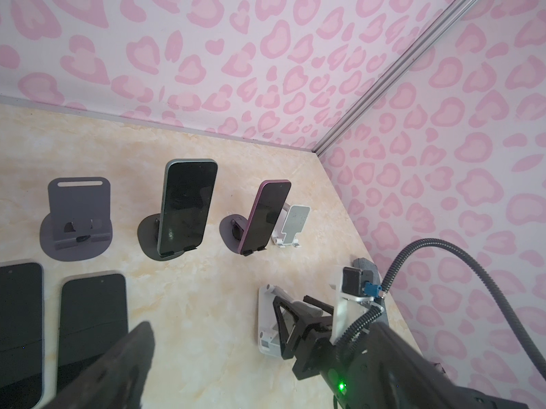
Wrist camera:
<question>Depth reading at the green-edged phone seen at (187, 205)? Measure in centimetres.</question>
<answer>31.5 cm</answer>
<question>How much farther into the scene does the purple-grey stand seen at (228, 230) lie than the purple phone seen at (265, 215)? Measure in centimetres.</question>
<answer>6.4 cm</answer>
<question>How far does the camera sit from the dark stand seen at (146, 233)? Measure in centimetres.</question>
<answer>37.1 cm</answer>
<question>Can you estimate how far the purple-grey stand seen at (228, 230) is from the green-edged phone seen at (187, 205)? Measure in centimetres.</question>
<answer>16.7 cm</answer>
<question>how far away is the dark stand seen at (146, 233) from the purple phone seen at (265, 215)
Measure in centimetres.</question>
<answer>20.2 cm</answer>
